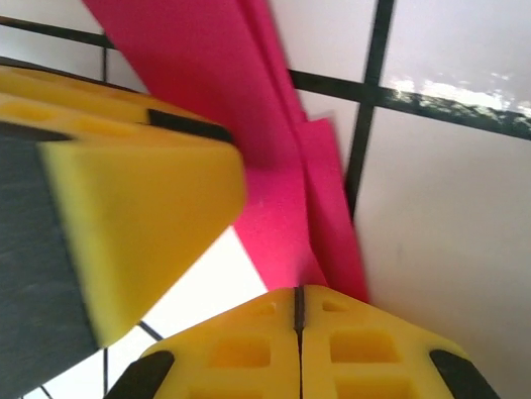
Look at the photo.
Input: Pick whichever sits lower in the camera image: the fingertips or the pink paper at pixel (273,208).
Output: The fingertips.
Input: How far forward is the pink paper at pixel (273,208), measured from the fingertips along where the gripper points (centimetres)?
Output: 1.4 centimetres.
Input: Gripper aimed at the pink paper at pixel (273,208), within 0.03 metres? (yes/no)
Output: Yes.
